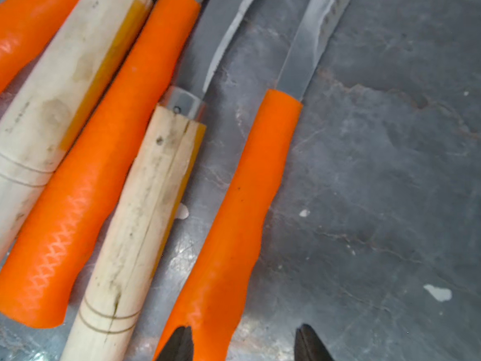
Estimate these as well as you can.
Question: Work out how the tool tip must move in its own frame to touch the orange handle near (78, 200). I need it in centimeters.
Answer: left by 6.9 / up by 3.1 / forward by 3.6

Question: Find the distance between the wooden handle near (111, 304) and the camera. I need it in centimeters. Just the number.
Answer: 11.0

Question: Do I correct left or right to get aligned with the wooden handle near (111, 304)?
Answer: left

